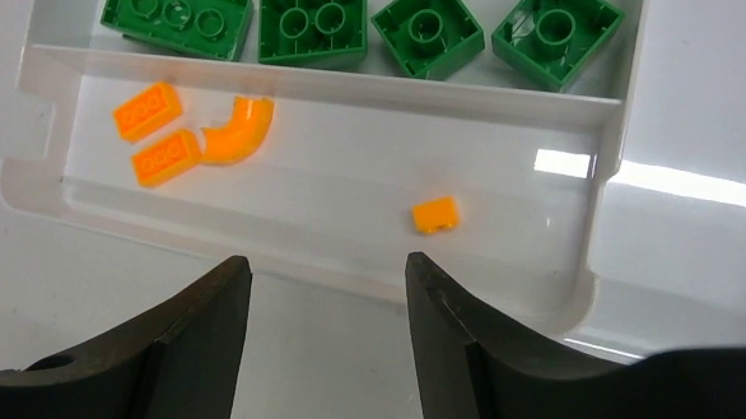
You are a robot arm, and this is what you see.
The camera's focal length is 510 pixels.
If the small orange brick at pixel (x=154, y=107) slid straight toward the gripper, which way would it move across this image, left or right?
Right.

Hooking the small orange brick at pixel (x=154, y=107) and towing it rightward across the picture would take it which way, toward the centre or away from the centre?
Toward the centre.

